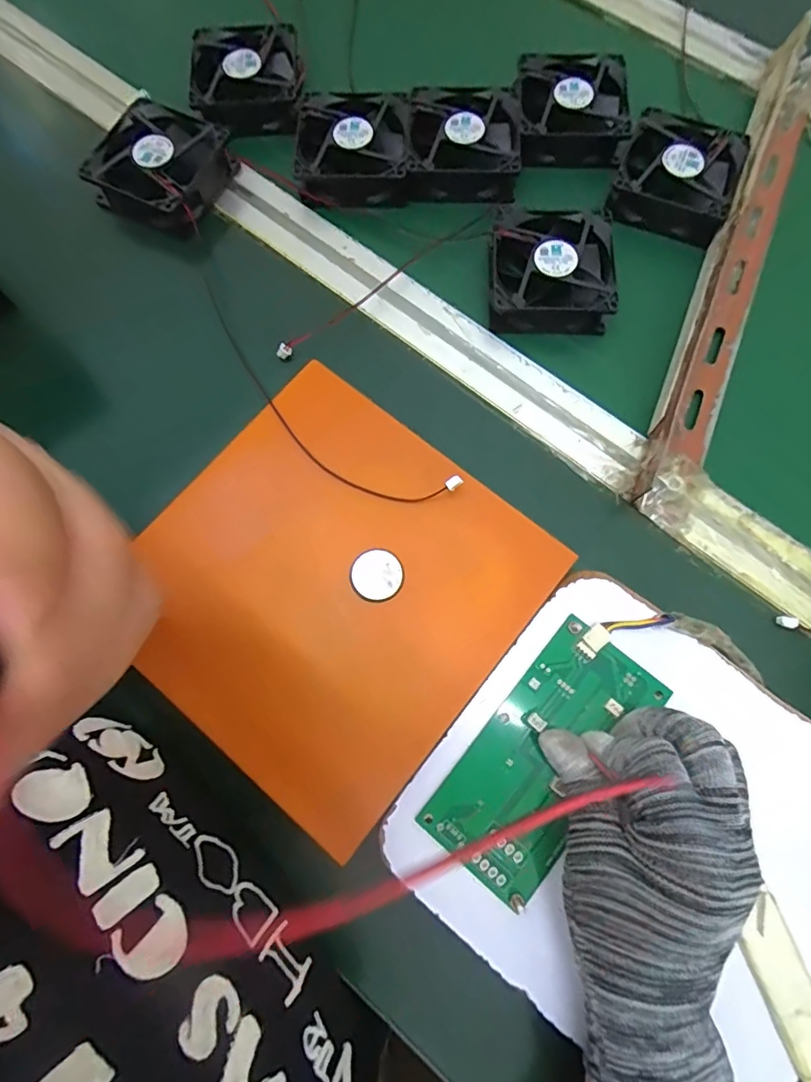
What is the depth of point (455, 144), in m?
0.366
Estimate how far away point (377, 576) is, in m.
0.283
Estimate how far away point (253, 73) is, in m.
0.385
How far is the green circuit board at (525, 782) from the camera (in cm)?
26.5
